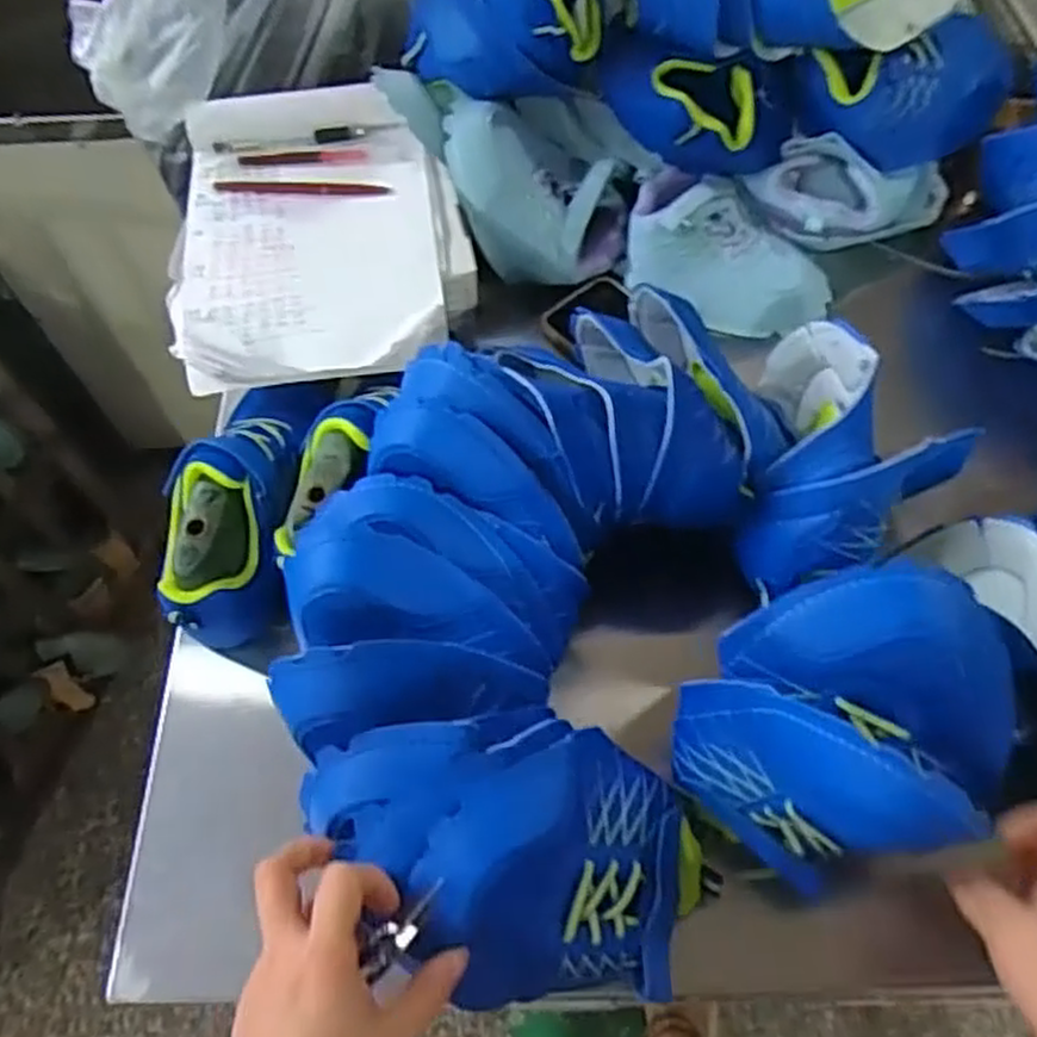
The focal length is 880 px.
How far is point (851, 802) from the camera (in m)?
0.431
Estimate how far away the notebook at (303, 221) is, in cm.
68.1
